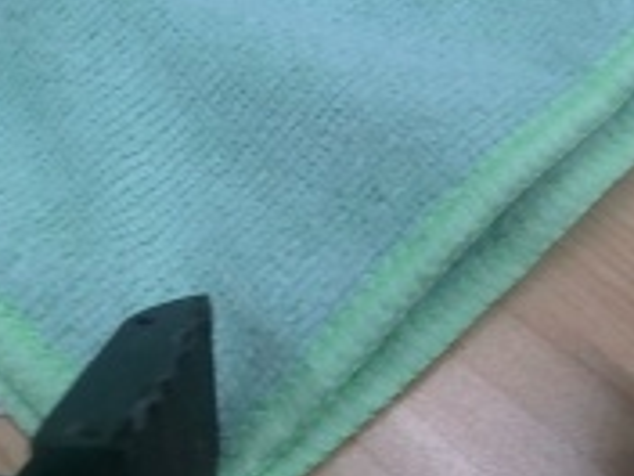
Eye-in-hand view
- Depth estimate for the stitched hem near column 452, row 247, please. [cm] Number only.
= 11.4
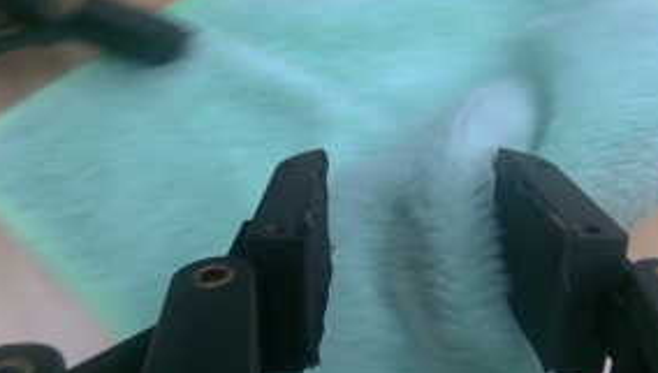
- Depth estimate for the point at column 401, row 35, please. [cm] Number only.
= 20.8
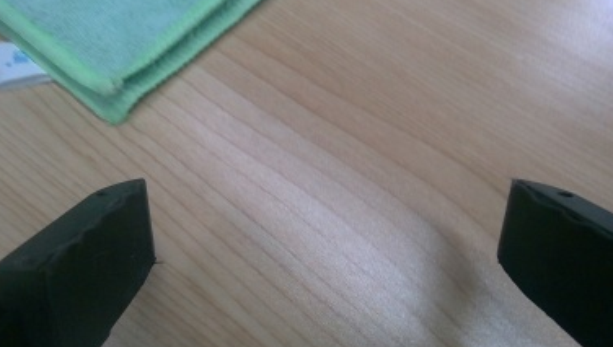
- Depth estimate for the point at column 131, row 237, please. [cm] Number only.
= 7.5
